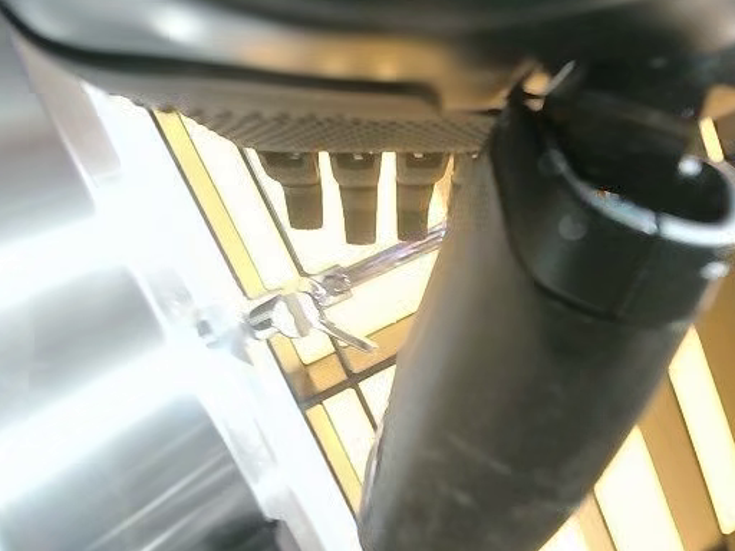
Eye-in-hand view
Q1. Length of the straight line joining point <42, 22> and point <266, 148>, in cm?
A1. Close to 3.7 cm.

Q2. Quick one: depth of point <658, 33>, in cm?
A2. Close to 4.4 cm.

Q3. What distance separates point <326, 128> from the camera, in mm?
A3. Around 72 mm.

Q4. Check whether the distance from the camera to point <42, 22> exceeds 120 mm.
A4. No

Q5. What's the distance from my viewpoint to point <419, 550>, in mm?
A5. That's 87 mm.

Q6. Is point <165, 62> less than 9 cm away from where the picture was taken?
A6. Yes

